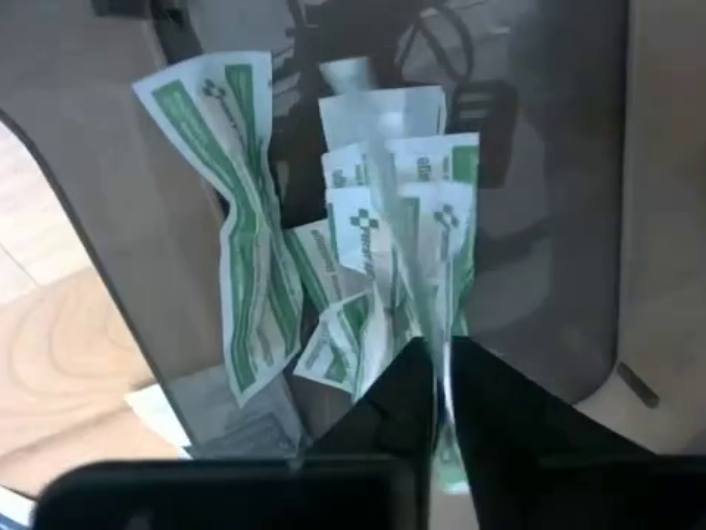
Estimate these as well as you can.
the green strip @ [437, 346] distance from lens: 100 mm
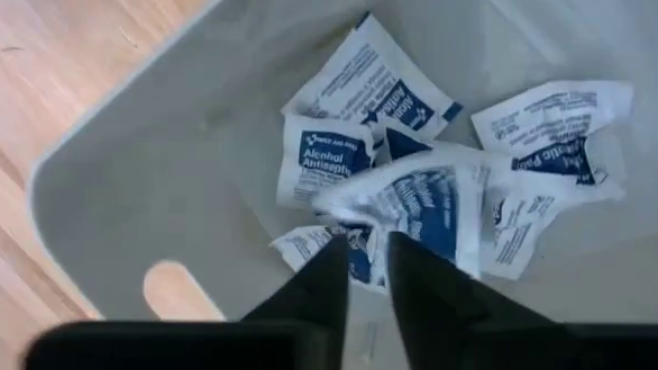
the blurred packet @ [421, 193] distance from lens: 129 mm
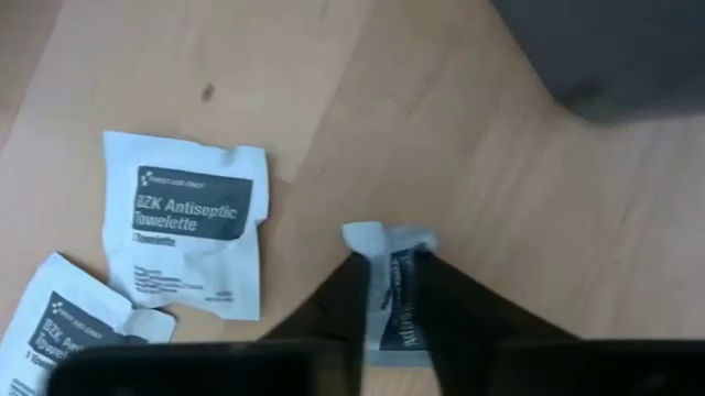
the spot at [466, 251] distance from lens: 100 mm
